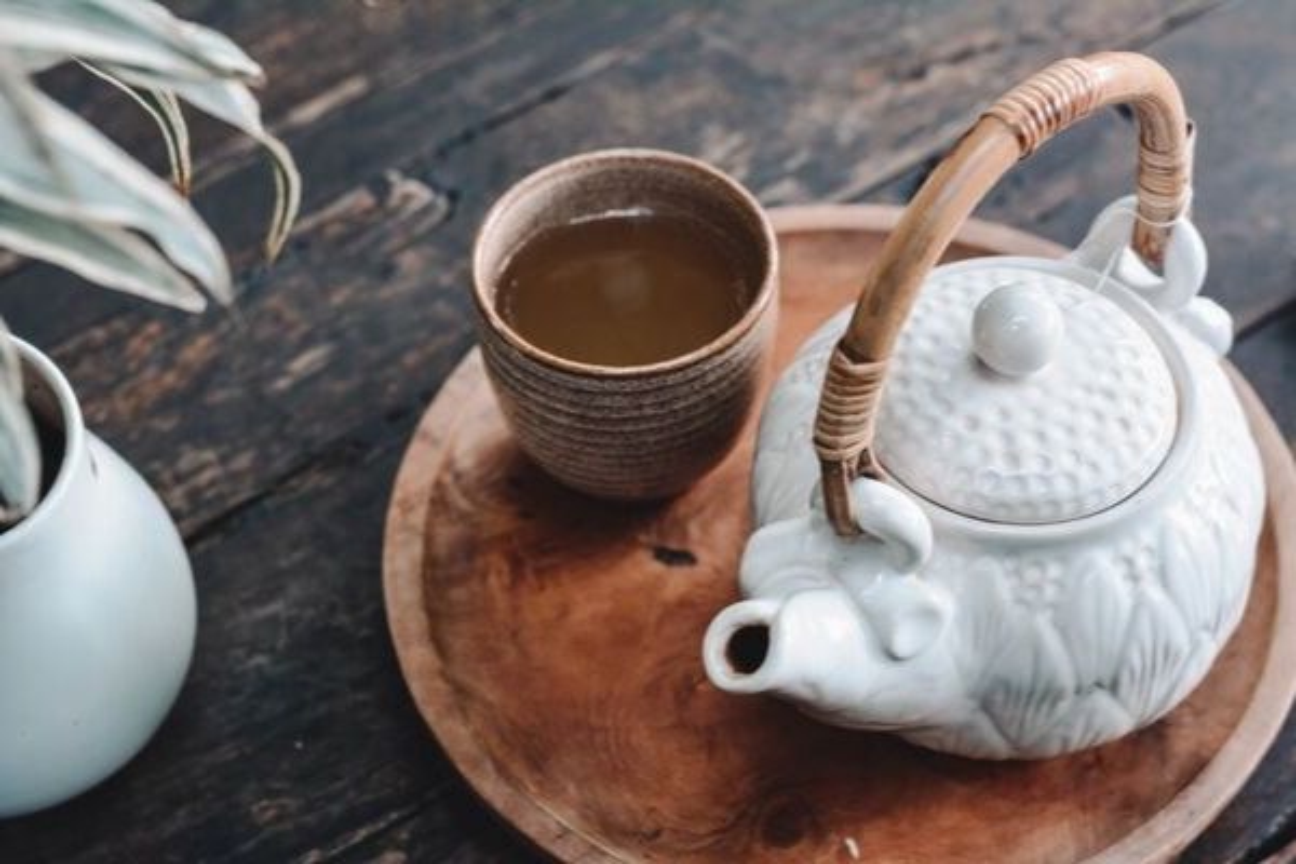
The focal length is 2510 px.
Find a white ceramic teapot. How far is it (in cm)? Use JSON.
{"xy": [1009, 469], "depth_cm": 60.8}
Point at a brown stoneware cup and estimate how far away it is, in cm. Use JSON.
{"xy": [629, 400], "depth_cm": 67.3}
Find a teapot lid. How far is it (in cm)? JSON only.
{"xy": [1022, 396], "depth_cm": 61.5}
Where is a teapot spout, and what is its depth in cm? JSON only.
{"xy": [841, 655], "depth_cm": 60.8}
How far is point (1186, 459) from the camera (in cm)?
61.8
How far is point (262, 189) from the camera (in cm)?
86.2
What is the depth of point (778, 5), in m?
0.916
